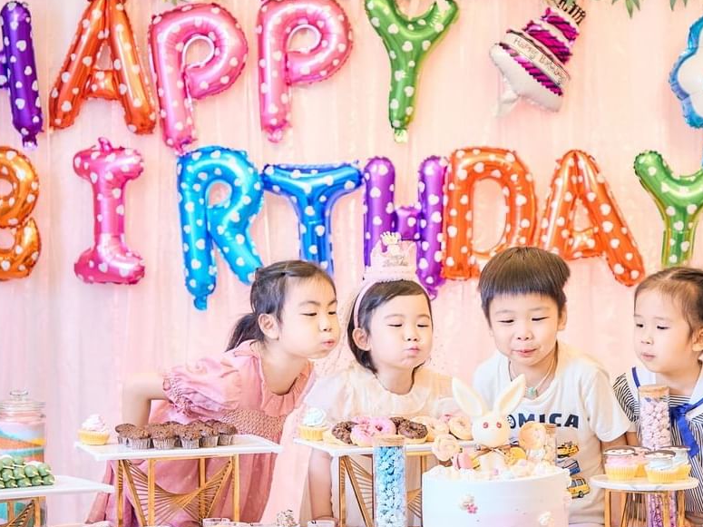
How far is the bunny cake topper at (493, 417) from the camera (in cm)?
263.1
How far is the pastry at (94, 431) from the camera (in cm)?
284.6
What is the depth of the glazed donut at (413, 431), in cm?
284.6
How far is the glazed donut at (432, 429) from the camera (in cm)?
286.9
